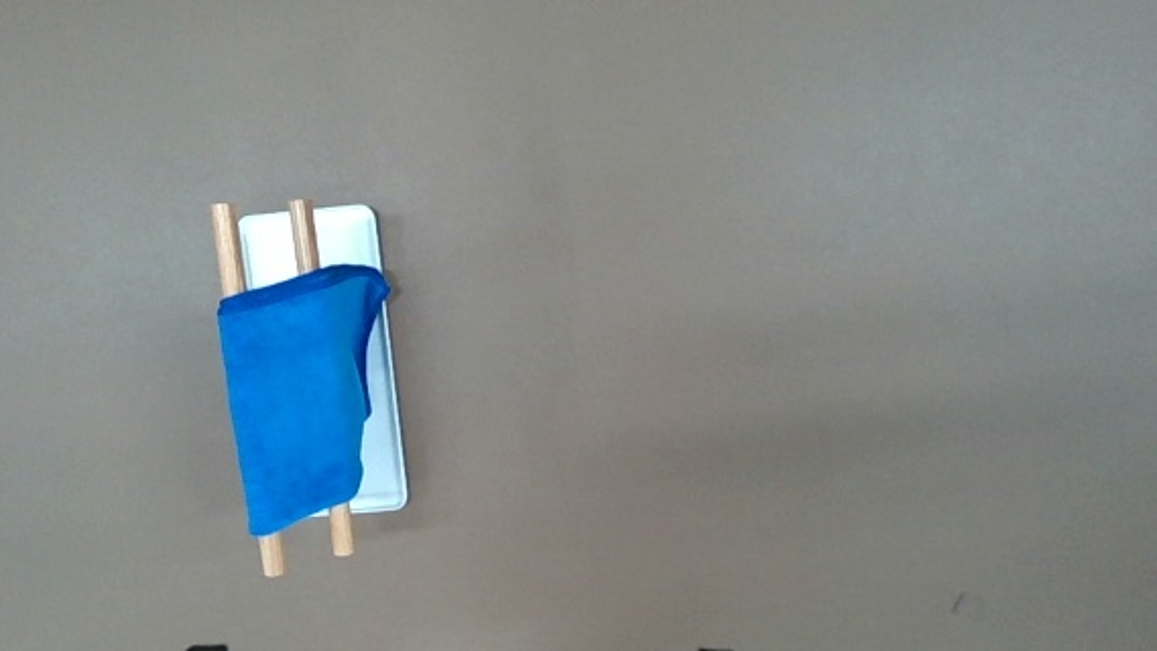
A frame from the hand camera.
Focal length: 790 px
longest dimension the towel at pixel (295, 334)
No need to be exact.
15cm

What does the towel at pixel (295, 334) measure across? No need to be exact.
9cm

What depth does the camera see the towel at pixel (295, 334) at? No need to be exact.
50cm

